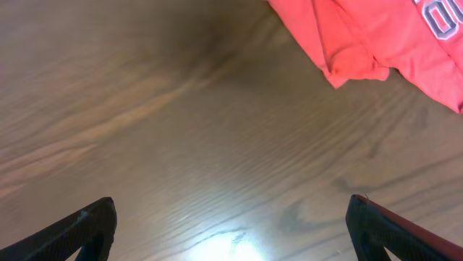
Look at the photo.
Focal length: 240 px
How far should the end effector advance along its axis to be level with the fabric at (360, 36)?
23.6 centimetres

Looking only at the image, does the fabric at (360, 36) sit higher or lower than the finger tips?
Higher

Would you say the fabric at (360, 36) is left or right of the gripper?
Right

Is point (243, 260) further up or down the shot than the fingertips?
Down

